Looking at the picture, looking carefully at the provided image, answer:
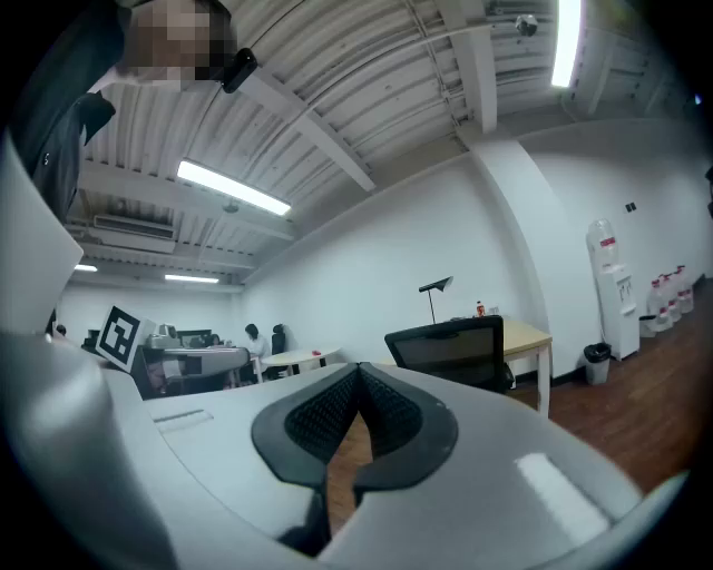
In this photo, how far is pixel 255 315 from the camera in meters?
3.79

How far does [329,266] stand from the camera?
2563mm

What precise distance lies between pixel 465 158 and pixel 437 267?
1.44m

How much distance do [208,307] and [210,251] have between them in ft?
6.49

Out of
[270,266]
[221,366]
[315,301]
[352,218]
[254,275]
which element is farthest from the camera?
[254,275]

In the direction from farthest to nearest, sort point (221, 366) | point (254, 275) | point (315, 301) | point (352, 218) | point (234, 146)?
point (254, 275)
point (315, 301)
point (352, 218)
point (234, 146)
point (221, 366)

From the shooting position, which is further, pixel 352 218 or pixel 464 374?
pixel 352 218

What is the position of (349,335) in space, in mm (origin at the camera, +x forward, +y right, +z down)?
(2307, -151, 782)

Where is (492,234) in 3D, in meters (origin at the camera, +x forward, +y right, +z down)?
(1.457, 1.396, -0.487)

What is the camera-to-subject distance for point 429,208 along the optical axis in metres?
1.83

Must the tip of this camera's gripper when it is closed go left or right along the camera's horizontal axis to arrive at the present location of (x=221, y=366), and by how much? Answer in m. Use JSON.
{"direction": "left", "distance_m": 0.143}

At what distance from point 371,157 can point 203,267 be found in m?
4.94

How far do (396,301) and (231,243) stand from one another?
3497mm

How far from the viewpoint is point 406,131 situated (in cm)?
159.0

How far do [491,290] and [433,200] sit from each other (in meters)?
1.20

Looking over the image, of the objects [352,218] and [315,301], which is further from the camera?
[315,301]

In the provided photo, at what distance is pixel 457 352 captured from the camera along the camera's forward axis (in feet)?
1.97

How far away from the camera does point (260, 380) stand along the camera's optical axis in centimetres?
215.0

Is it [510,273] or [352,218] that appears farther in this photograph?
[352,218]

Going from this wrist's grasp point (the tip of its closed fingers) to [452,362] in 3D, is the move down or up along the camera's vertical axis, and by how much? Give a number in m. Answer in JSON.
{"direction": "down", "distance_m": 0.298}

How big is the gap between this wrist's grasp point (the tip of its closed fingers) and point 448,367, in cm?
74.4

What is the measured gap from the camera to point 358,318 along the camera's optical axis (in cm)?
224.9

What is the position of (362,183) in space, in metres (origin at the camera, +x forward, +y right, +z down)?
(2.002, 0.035, -1.272)

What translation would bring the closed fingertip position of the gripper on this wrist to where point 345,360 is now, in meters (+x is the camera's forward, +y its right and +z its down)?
(2.198, -0.197, 1.110)

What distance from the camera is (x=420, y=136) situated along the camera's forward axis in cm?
165.7

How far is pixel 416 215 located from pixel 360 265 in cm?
96.9

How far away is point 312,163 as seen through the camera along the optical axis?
184.5 cm
